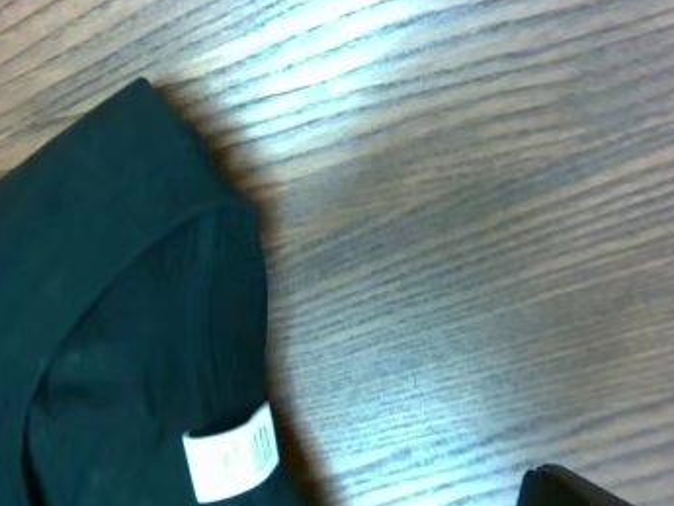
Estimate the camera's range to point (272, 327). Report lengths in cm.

approximately 24.0cm

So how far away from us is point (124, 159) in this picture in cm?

approximately 21.5cm

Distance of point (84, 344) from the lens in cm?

approximately 23.2cm

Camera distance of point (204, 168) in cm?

approximately 21.4cm

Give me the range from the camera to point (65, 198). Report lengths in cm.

approximately 21.9cm

